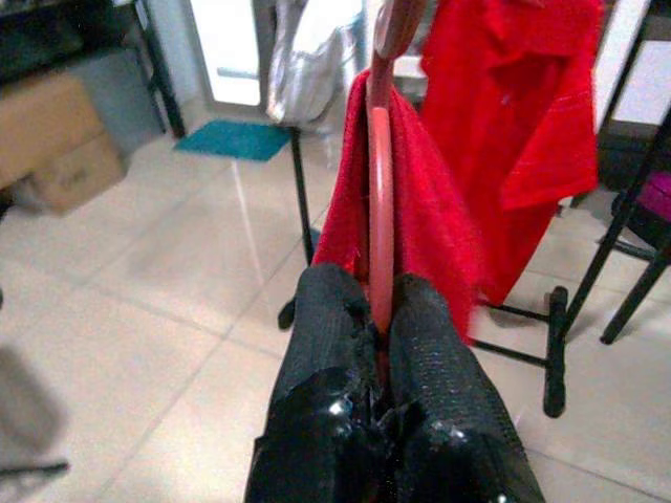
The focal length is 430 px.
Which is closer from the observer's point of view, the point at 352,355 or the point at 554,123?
the point at 352,355

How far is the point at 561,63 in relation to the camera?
0.60m

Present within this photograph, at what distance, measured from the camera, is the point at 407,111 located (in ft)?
0.36

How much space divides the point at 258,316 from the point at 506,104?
32.32 inches

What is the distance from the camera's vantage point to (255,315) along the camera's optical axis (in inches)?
46.71

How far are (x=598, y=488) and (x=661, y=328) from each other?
18.80 inches

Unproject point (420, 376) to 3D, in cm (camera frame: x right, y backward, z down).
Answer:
(1.3, -6.2, 2.0)

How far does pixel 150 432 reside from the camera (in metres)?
0.97

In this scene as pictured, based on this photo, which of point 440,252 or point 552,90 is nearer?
point 440,252

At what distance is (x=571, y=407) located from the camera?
92.8 centimetres

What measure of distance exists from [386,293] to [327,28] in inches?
27.30

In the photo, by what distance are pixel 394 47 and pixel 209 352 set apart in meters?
1.13

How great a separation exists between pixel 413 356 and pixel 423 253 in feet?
0.19

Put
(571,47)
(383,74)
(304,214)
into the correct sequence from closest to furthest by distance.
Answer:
1. (383,74)
2. (571,47)
3. (304,214)

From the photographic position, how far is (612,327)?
1016mm

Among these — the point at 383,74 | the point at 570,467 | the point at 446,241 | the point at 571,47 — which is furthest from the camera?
the point at 570,467

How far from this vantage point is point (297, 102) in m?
0.78

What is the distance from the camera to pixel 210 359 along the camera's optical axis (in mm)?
1094

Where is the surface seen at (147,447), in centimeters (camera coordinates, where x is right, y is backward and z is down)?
(-40.9, -94.5, 45.9)

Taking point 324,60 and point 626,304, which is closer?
point 324,60

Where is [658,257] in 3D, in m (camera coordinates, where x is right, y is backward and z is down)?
(0.683, -0.870, 0.029)

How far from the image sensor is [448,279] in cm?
12.6

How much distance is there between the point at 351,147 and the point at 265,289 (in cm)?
117.6
